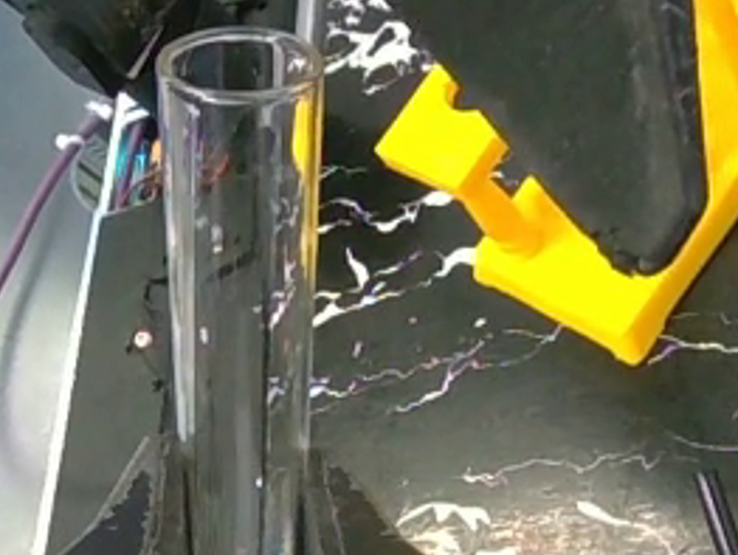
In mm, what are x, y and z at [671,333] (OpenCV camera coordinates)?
(104, 20, 394)

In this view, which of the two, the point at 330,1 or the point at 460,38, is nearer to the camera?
the point at 460,38

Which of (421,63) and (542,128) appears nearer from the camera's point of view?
(542,128)

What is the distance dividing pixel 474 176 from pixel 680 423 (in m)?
0.109

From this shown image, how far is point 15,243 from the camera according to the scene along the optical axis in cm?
59.8

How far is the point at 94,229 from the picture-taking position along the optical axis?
570 millimetres

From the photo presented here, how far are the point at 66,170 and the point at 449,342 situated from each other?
0.906 ft

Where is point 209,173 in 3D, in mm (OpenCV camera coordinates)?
(-14, -9, 97)

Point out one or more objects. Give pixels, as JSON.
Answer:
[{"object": "glass tube", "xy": [243, 485]}]

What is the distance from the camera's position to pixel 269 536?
121 mm

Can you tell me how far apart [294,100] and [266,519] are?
0.048m

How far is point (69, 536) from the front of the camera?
48.0cm

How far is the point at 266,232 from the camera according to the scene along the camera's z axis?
0.329ft

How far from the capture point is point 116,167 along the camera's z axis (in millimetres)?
586

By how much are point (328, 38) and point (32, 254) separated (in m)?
0.197

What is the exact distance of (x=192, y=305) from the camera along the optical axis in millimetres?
104

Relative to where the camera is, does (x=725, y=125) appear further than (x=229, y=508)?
Yes

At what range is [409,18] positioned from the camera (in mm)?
160
